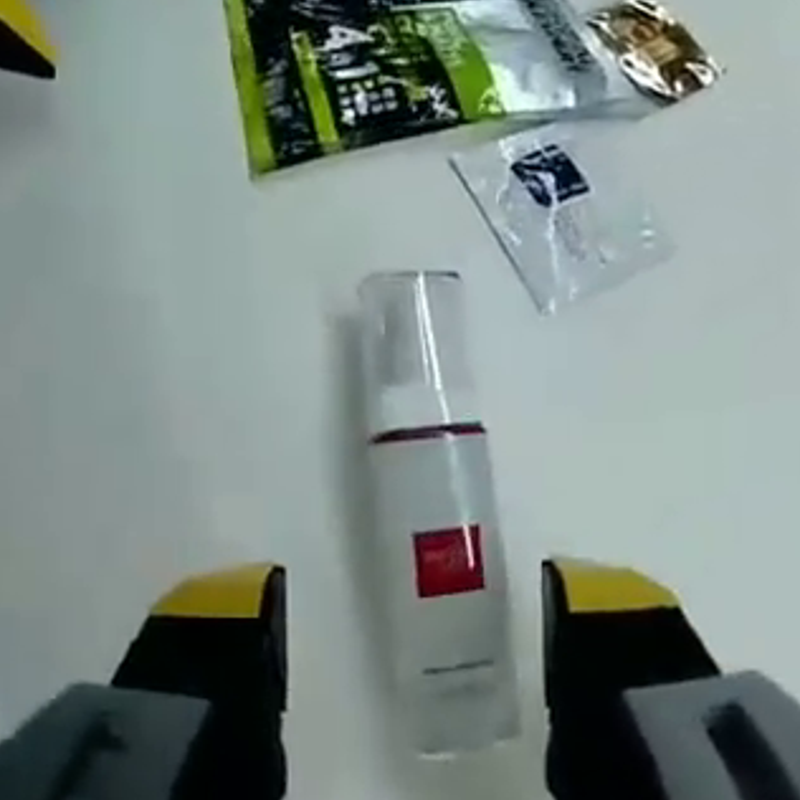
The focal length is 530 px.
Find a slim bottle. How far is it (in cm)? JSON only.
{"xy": [439, 560], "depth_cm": 10.9}
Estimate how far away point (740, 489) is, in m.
0.151
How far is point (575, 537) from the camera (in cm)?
14.1
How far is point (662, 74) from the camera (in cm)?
20.5
